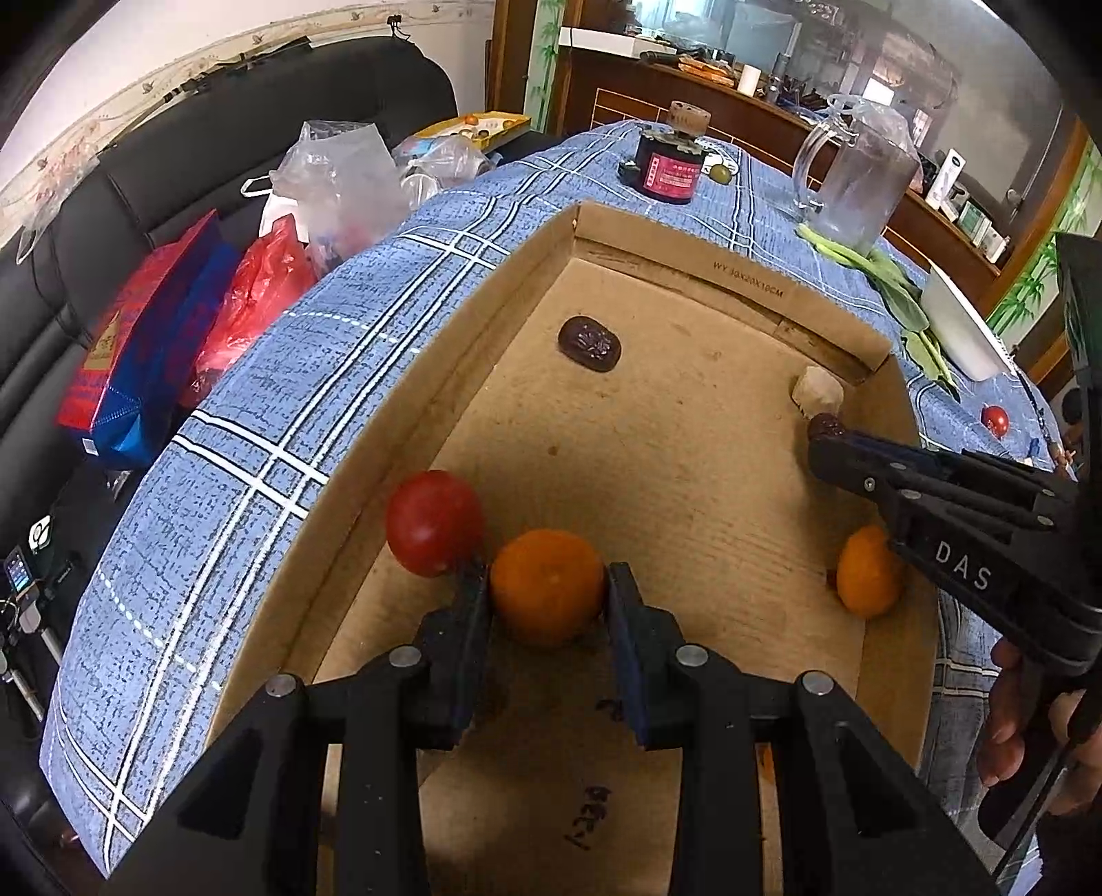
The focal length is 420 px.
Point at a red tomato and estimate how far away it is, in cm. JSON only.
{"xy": [434, 515], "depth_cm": 11.3}
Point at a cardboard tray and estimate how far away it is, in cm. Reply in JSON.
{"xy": [675, 458], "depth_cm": 16.2}
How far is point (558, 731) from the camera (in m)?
0.11
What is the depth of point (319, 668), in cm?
10.9
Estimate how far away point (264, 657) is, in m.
0.08
